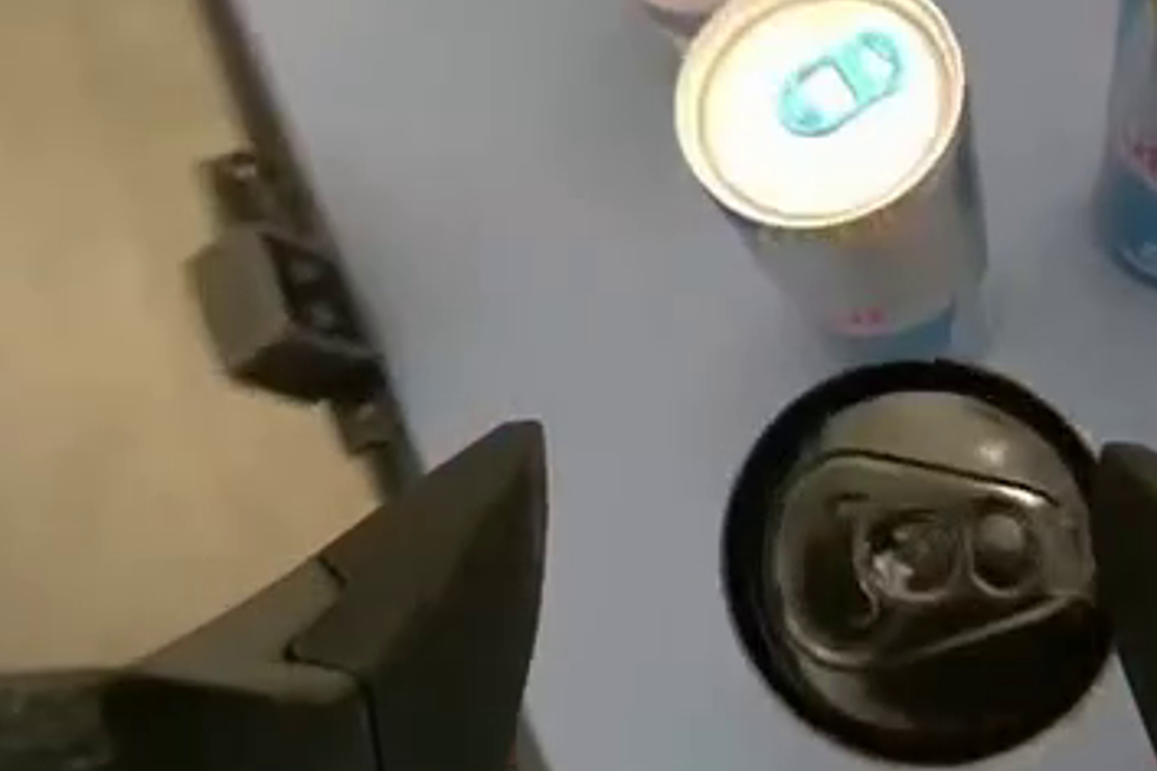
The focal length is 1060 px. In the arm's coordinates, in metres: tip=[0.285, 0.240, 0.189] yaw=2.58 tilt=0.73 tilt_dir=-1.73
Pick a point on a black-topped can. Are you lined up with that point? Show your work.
Black-topped can: pixel (923, 560)
Spot straight below the gripper: (898, 527)
Gap right in the image ≈ 0.003 m
Gap up in the image ≈ -0.004 m
Image right, in the arm's axes = (cos(yaw), sin(yaw)) = (cos(2.58), sin(2.58)) = (-0.846, 0.533)
Image up, in the arm's axes = (-sin(yaw), cos(yaw)) = (-0.533, -0.846)
Move = gap right × image right + gap up × image up = 0.003 × (-0.846, 0.533) + (-0.004) × (-0.533, -0.846) = (0.000, 0.005) m
New position = tip + move = (0.285, 0.240) + (0.000, 0.005) = (0.285, 0.245) m
Distance to move = √(0.000² + 0.005²) = 0.005 m
Lined up (within 0.02 m)? 0.005 < 0.02, so yes
